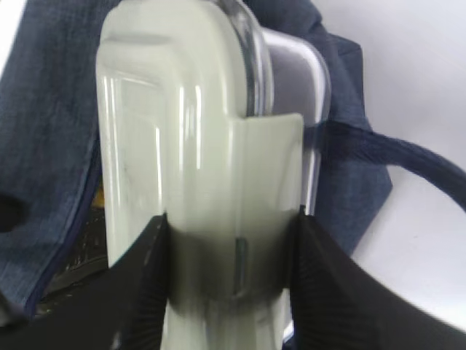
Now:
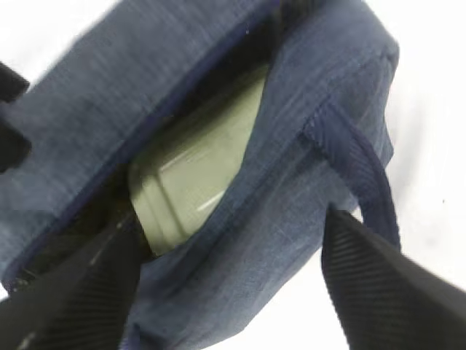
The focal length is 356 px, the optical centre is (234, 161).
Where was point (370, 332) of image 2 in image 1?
on the gripper
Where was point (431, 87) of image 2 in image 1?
out of view
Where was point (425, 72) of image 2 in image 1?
out of view
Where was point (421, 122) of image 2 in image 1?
out of view
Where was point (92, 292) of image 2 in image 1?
on the gripper
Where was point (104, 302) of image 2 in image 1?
on the gripper
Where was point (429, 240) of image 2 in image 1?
out of view
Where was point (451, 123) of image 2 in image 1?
out of view
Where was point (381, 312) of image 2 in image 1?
on the gripper
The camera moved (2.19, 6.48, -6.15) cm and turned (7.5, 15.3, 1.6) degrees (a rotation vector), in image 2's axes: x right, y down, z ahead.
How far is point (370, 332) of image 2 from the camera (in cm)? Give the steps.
In image 1: it moves with the camera, so can't triangulate
Depth by eye ≈ 8.8 cm
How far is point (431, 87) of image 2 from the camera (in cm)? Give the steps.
In image 1: out of view, so can't triangulate
Depth by eye ≈ 30.4 cm
